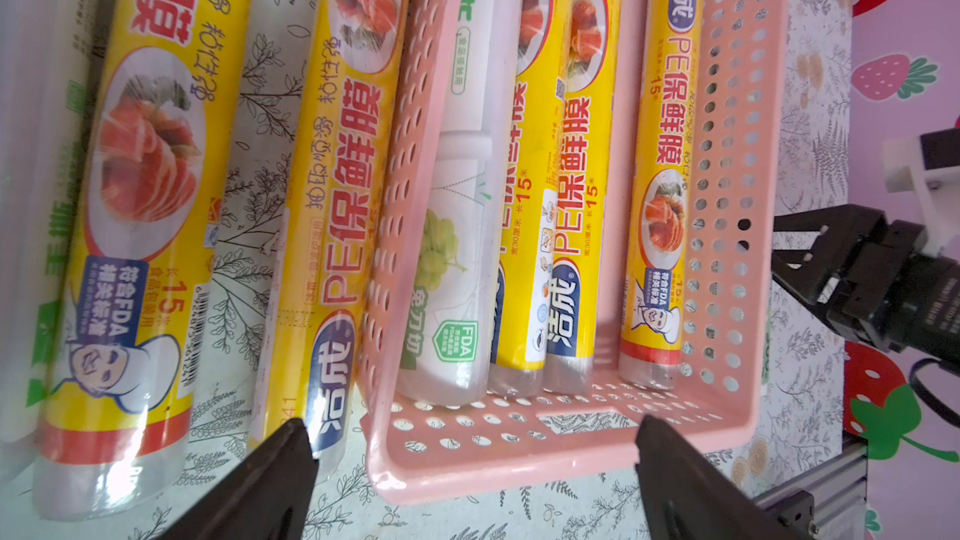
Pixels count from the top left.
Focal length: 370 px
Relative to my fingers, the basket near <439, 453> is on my left.
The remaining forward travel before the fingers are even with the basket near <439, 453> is 26 millimetres.
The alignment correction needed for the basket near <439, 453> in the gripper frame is 16 millimetres left and 50 millimetres down.
